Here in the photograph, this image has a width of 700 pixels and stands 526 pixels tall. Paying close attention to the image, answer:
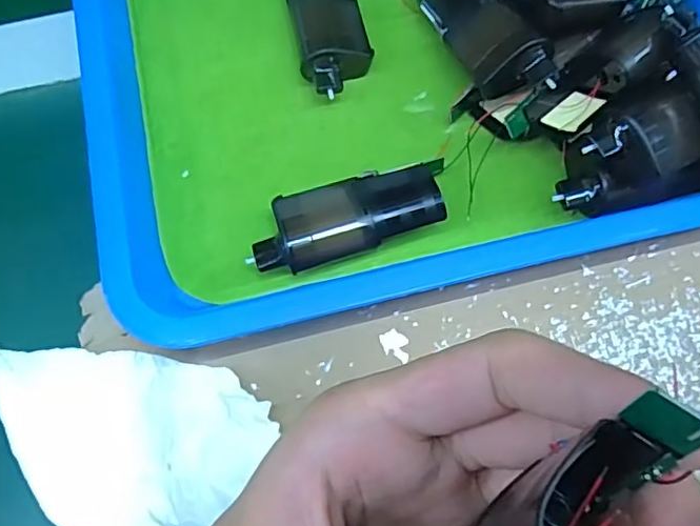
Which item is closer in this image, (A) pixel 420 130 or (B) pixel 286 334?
(B) pixel 286 334

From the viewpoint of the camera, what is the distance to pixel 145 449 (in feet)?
0.847

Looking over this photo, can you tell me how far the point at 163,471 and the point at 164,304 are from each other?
0.229 feet

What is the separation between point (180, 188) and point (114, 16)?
10.4cm

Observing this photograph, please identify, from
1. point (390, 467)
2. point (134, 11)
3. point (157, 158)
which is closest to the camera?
point (390, 467)

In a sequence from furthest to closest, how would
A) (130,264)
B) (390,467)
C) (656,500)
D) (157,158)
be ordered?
(157,158) > (130,264) > (390,467) > (656,500)

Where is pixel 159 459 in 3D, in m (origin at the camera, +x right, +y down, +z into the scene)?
(-0.079, 0.082, 0.258)

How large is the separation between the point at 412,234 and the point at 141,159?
13.7cm

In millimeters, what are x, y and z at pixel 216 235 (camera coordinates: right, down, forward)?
(-65, -14, 297)

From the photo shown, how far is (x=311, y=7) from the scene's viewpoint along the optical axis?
319mm

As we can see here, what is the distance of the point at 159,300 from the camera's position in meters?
0.272

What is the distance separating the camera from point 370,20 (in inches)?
13.24

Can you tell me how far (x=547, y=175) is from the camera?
308mm

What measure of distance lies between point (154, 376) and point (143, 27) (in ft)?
0.636

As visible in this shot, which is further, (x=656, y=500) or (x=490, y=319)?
(x=490, y=319)

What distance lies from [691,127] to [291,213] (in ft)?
0.615

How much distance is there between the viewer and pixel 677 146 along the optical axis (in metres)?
0.286

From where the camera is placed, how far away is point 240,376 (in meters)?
0.278

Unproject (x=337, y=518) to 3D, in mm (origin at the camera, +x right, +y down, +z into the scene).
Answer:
(-3, 60, 145)

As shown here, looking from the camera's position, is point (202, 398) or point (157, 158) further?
point (157, 158)

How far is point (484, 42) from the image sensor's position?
0.985ft

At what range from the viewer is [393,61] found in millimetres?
328

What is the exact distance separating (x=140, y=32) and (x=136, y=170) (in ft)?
0.307
